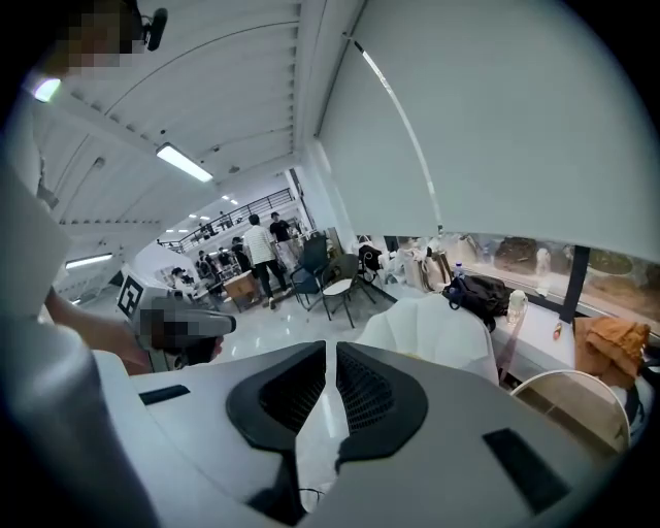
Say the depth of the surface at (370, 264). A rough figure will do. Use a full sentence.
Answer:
Along the camera's viewing axis, the surface at (370, 264) is 1802 millimeters out.
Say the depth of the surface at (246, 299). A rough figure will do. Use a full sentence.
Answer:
Along the camera's viewing axis, the surface at (246, 299) is 3110 millimeters out.
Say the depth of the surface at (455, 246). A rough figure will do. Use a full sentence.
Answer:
Along the camera's viewing axis, the surface at (455, 246) is 1125 millimeters out.
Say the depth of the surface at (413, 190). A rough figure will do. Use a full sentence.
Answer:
Along the camera's viewing axis, the surface at (413, 190) is 1032 millimeters out.
